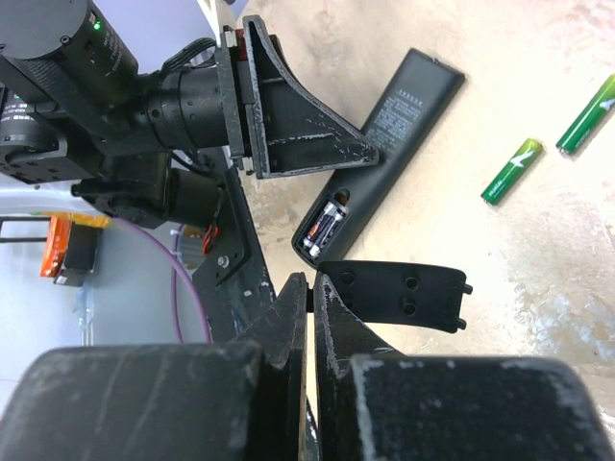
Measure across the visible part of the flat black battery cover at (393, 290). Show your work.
Physical size ≈ 2.3 cm
Edges: (389, 323), (397, 262)
Size in the image = √((397 - 389)² + (323 - 262)²) = 62 px
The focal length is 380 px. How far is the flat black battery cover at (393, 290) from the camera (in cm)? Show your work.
Distance = focal length · physical size / size in the image = 380 · 2.3 / 62 = 14.1 cm
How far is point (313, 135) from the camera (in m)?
0.26
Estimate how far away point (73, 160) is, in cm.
27.0
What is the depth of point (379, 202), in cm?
29.5
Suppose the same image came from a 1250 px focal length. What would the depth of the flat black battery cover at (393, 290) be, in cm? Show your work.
Distance = focal length · physical size / size in the image = 1250 · 2.3 / 62 = 46.4 cm
